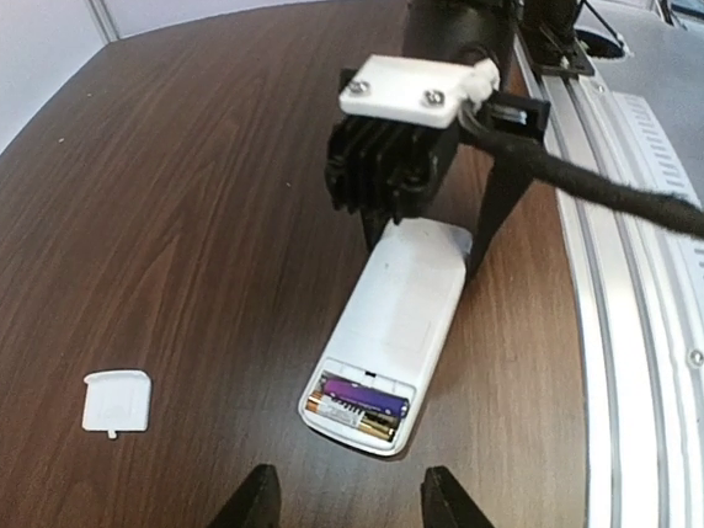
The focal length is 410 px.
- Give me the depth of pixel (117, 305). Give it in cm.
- 25.6 cm
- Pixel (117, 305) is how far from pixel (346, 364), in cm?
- 17.2 cm
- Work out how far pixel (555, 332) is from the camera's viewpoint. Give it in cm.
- 20.9 cm
